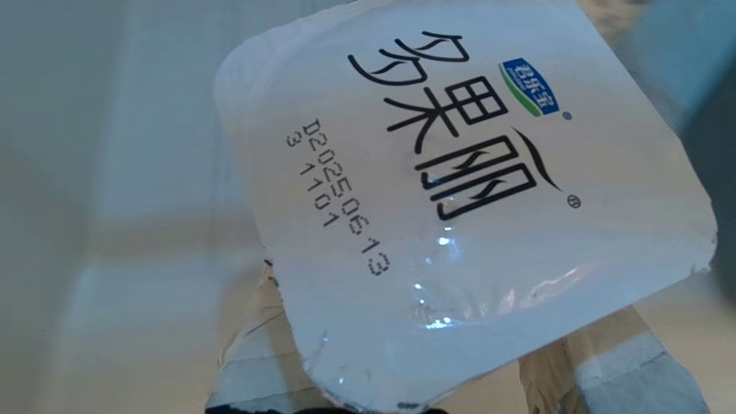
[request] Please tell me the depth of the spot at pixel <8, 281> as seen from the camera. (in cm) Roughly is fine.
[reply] 13 centimeters.
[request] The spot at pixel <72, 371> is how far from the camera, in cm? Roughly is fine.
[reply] 14 centimeters.
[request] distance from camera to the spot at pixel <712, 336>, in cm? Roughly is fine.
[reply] 14 centimeters.
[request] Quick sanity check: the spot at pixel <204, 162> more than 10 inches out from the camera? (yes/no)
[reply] No.
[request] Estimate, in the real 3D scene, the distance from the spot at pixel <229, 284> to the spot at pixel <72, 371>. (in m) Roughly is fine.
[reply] 0.05 meters.
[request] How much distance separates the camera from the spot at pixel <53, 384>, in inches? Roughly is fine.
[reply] 5 inches.
